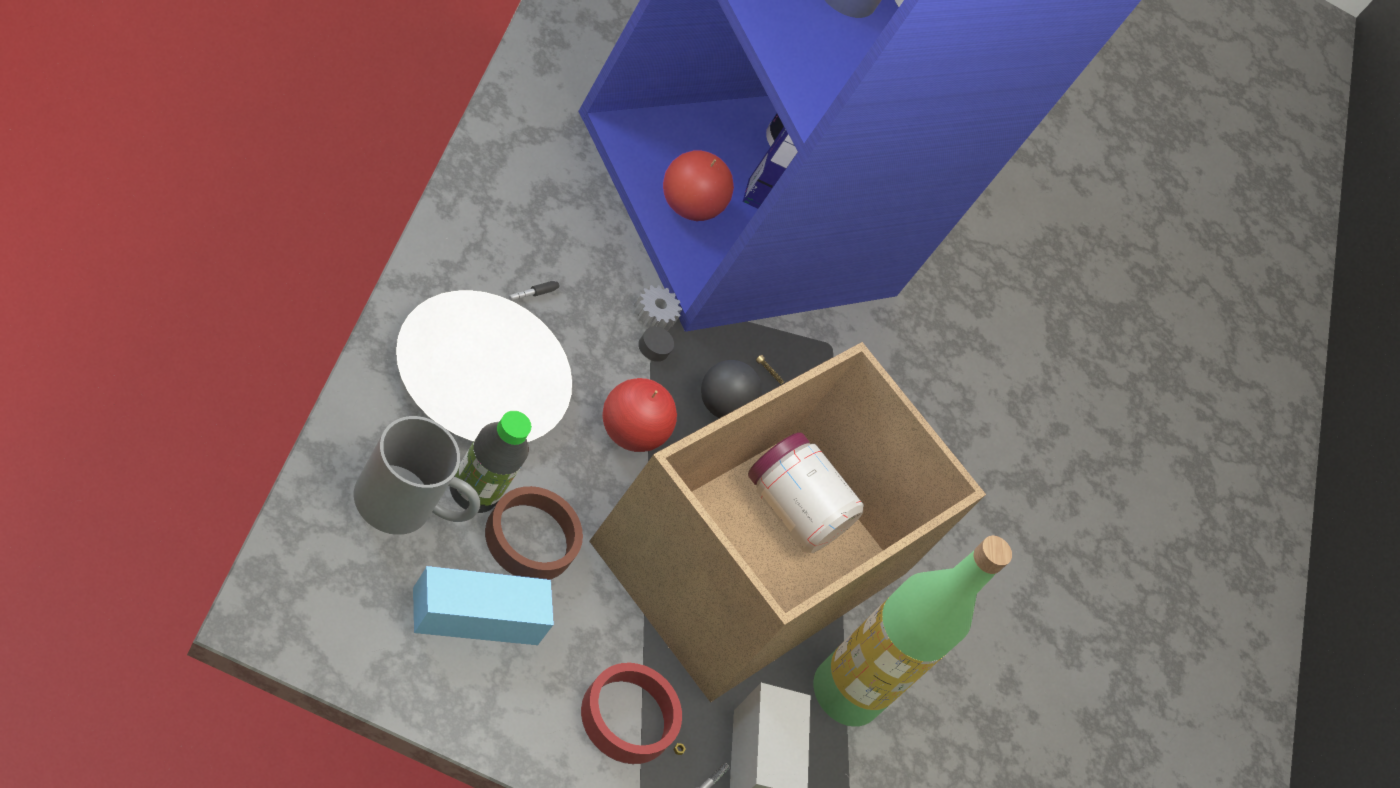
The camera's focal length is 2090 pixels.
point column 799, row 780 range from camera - 194 cm
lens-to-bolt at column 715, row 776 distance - 197 cm
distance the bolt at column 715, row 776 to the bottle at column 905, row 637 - 22 cm
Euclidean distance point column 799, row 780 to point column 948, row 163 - 67 cm
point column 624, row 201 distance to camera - 233 cm
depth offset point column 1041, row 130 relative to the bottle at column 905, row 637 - 76 cm
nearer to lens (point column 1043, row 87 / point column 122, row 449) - point column 1043, row 87
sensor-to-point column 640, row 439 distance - 211 cm
